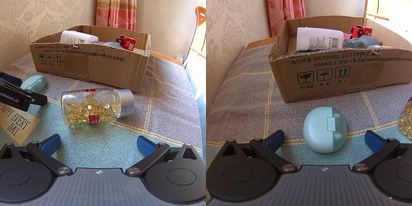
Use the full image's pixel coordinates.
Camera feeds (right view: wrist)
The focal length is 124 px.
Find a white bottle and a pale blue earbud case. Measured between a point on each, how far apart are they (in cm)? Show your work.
White bottle: at (319, 39), depth ≈ 19.2 cm
Pale blue earbud case: at (321, 129), depth ≈ 13.2 cm
Offset in the image plane ≈ 13.8 cm
Depth offset = 19.2 - 13.2 = 6.0 cm
Straight-line distance = √(offset in the image plane² + depth offset²) = √(13.8² + 6.0²) = 15.0 cm
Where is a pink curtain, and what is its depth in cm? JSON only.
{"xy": [287, 6], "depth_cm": 57.3}
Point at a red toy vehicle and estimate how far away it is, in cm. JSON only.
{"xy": [361, 31], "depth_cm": 24.3}
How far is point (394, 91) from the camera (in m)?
0.202
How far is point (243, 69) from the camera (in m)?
0.232
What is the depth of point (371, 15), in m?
1.005
